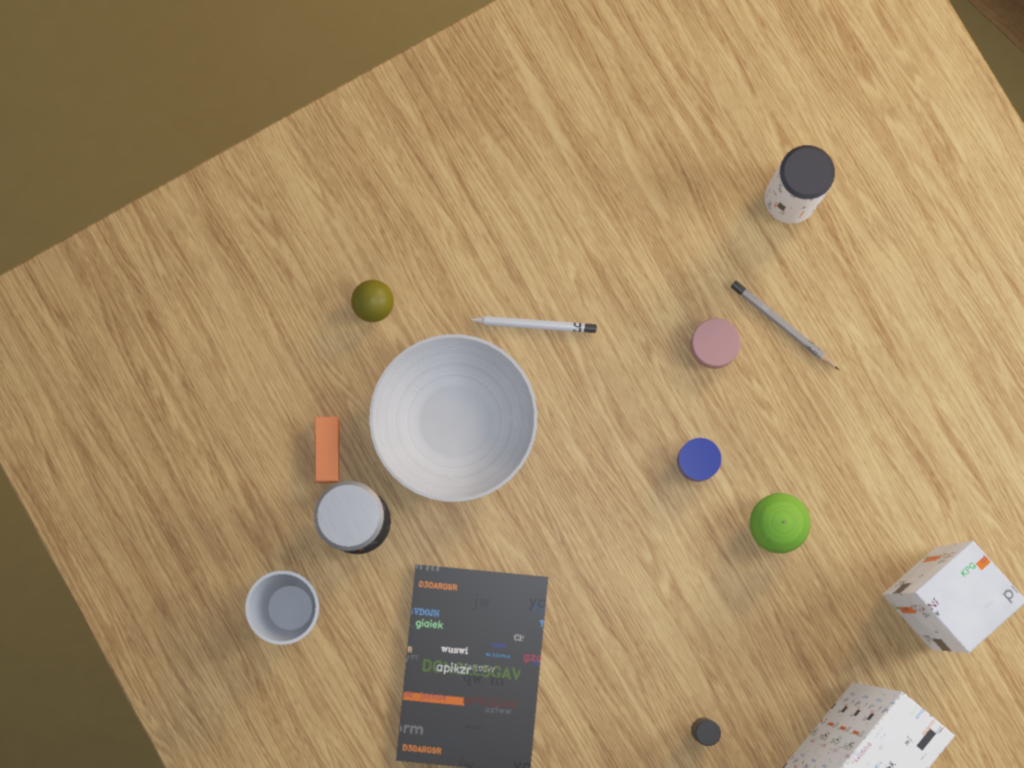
[request] Need depth of the block at x=327, y=450 from the camera.
[reply] Depth: 2.12 metres.
[request] distance the block at x=327, y=450 and point x=950, y=591
[reply] It's about 0.62 metres.
[request] What depth would a depth sensor at the camera report for the book at x=472, y=668?
[reply] 2.11 metres from the camera.
[request] Along the viewing direction, how far away is the cylinder at x=715, y=343?
[reply] That's 2.13 metres.
[request] distance from camera to the ball at x=372, y=301?
[reply] Around 2.11 metres.
